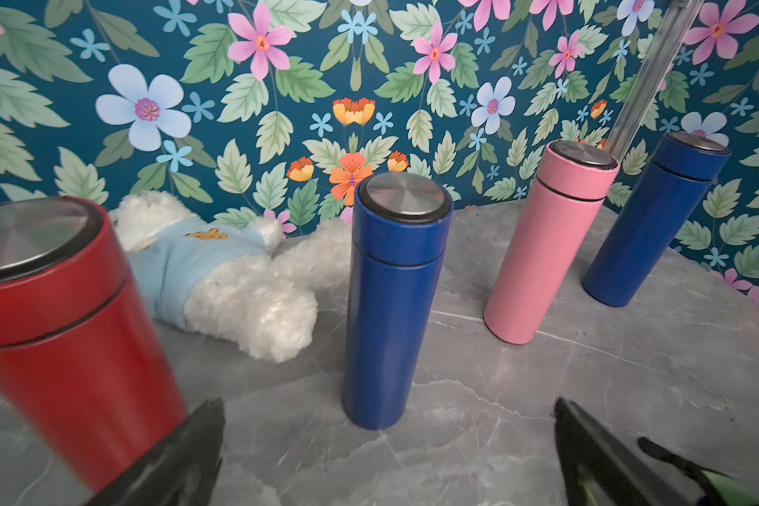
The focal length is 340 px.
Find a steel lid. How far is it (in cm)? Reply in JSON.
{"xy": [406, 197], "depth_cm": 20.8}
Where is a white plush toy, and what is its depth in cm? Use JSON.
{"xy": [211, 281], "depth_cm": 30.9}
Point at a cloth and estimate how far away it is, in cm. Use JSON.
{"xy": [194, 245], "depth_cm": 33.5}
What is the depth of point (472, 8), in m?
0.477
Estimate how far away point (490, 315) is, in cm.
42.0
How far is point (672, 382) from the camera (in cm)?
40.0
